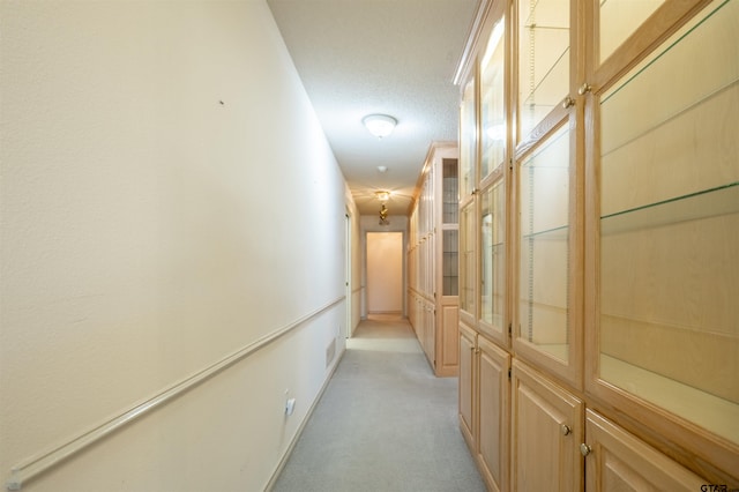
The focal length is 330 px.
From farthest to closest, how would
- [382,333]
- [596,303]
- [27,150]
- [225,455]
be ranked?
[382,333], [225,455], [596,303], [27,150]

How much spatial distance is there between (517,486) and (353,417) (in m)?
1.64

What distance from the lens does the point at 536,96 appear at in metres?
1.39

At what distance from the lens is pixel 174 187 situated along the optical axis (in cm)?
101

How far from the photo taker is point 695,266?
0.78 metres

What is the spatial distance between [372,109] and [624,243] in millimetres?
2456

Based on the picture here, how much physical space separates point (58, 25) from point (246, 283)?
3.47 feet

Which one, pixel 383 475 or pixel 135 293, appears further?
pixel 383 475

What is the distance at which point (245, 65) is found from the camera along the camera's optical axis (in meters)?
1.53

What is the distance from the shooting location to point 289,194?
7.16 ft

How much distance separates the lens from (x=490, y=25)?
5.64 feet

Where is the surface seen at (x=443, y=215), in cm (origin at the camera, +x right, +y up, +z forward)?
(89, 37, 397)

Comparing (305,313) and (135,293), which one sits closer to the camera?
(135,293)

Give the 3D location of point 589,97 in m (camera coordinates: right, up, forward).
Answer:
(0.63, 0.42, 0.94)

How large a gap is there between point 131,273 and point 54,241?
0.20 m

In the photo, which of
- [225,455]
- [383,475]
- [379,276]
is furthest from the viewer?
[379,276]

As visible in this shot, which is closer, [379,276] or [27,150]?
[27,150]

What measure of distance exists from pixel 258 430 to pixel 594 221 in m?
1.71

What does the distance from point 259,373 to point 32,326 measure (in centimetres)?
117

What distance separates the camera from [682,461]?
650 millimetres

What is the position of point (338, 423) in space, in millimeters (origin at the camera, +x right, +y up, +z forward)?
(-246, -1427, 2662)

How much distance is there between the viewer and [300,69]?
7.72ft

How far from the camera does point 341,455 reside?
2205mm
